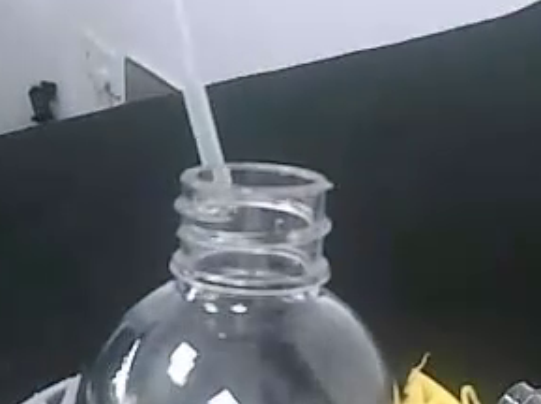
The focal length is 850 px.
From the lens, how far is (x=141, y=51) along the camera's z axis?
1350 millimetres

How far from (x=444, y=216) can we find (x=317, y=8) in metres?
0.612

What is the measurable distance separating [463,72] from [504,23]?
0.149 metres

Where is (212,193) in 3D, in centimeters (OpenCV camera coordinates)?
(-0.8, -0.1, 11.1)

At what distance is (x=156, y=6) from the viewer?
1279mm

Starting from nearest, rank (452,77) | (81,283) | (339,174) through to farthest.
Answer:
(81,283), (339,174), (452,77)

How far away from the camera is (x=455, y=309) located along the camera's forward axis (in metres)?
0.390

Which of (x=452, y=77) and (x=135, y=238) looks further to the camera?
(x=452, y=77)

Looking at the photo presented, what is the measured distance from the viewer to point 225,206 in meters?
0.108

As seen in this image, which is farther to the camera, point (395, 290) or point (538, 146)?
point (538, 146)

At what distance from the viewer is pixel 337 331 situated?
112 mm

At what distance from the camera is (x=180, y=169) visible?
1.691 ft

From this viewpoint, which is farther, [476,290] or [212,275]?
[476,290]

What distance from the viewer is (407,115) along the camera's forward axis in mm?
604

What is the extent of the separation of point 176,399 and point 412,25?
874mm

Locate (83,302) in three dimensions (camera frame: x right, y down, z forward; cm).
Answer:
(-8.6, 4.6, 38.6)

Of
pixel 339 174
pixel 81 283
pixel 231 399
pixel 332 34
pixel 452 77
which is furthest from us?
pixel 332 34

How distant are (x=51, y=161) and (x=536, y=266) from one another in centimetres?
28.6

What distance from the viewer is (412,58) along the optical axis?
2.341 ft

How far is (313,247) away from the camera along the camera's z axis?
0.364ft

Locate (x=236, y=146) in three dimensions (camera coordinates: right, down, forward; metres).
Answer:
(-0.022, -0.035, 0.548)

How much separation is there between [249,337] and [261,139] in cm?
45.6

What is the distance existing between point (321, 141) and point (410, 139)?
0.191ft
